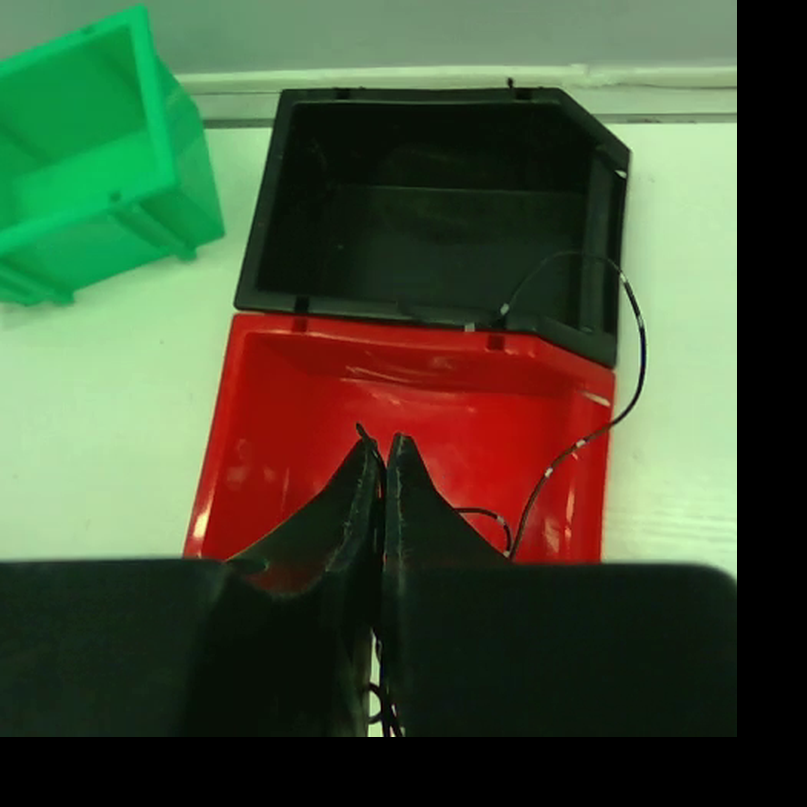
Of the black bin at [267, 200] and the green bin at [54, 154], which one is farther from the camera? The green bin
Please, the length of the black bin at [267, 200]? 179 millimetres
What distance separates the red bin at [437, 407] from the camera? 331 millimetres
